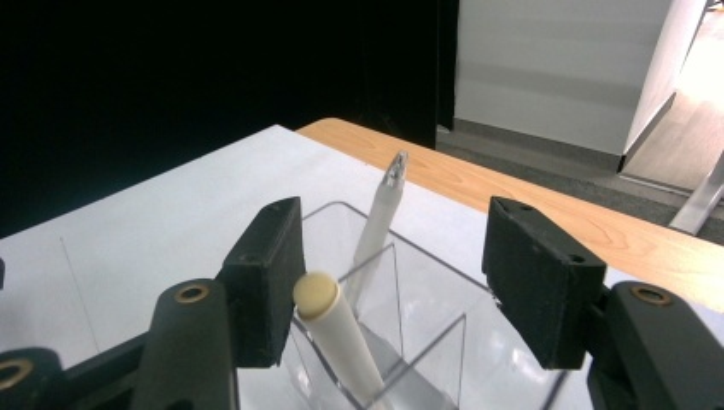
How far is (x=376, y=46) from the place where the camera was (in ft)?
4.08

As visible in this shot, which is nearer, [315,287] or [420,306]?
[315,287]

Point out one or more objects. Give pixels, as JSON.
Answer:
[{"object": "holder", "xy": [427, 340]}]

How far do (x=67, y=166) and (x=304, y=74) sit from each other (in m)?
0.62

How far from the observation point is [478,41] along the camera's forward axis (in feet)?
5.23

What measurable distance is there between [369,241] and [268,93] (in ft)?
3.05

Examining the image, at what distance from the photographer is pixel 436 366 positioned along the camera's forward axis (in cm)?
15.1

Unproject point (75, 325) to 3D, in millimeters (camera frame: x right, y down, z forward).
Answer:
(-217, 91, 280)

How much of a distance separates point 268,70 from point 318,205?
0.73m

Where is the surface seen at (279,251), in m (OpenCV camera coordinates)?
(-0.017, 0.010, 0.079)

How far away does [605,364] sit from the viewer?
0.07 metres

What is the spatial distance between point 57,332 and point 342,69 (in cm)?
106.9

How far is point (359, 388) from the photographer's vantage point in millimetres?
120

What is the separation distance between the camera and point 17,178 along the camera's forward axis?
26.57 inches

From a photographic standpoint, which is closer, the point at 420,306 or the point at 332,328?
the point at 332,328

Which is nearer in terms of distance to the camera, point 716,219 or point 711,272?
point 711,272

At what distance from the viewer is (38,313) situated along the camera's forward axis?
29.4 cm

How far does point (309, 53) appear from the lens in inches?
41.96
